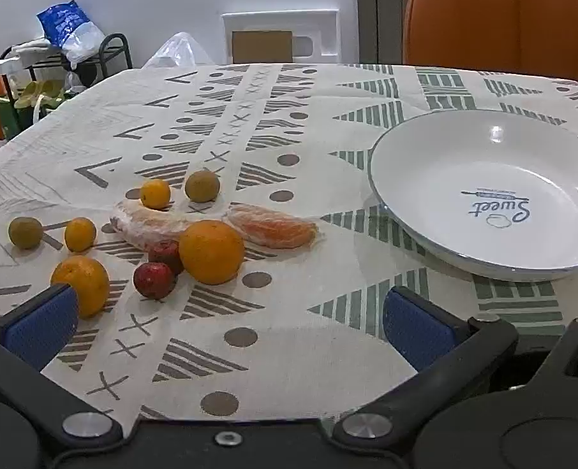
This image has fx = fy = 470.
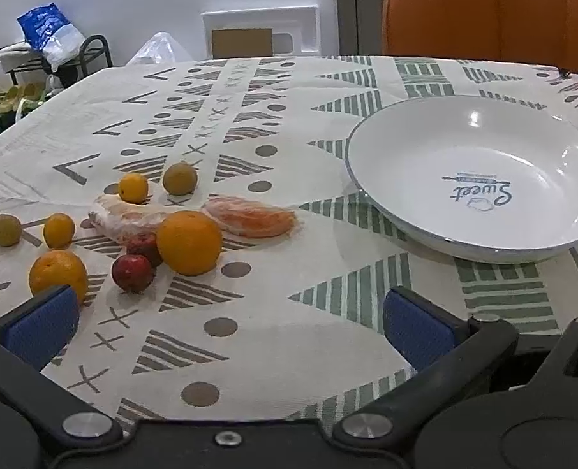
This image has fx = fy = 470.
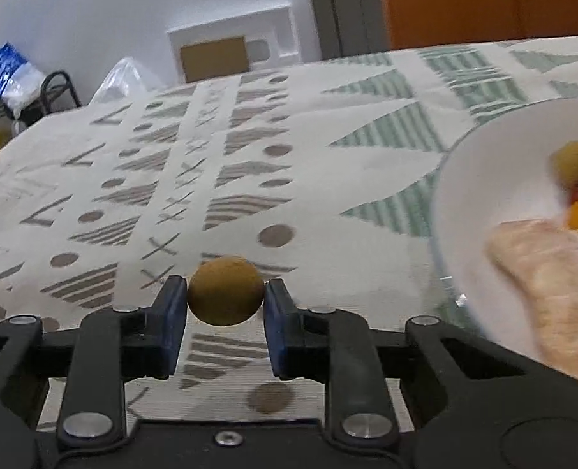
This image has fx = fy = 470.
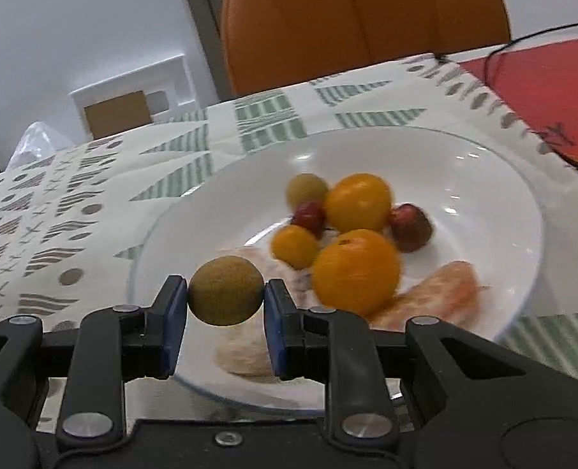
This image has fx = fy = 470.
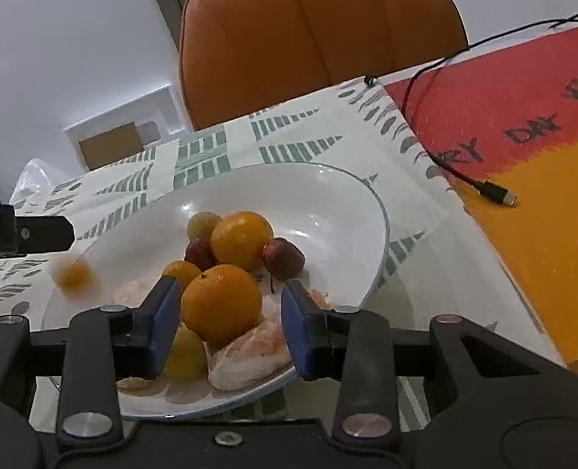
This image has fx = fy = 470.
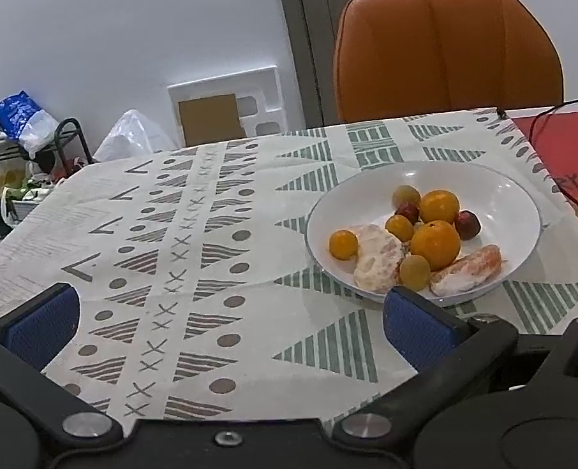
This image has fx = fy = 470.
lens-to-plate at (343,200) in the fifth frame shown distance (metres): 0.276
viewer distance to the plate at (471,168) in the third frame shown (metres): 0.214
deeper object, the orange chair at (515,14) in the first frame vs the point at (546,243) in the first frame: orange chair at (515,14) in the first frame
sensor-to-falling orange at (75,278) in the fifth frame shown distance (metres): 0.282
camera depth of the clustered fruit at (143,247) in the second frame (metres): 0.293
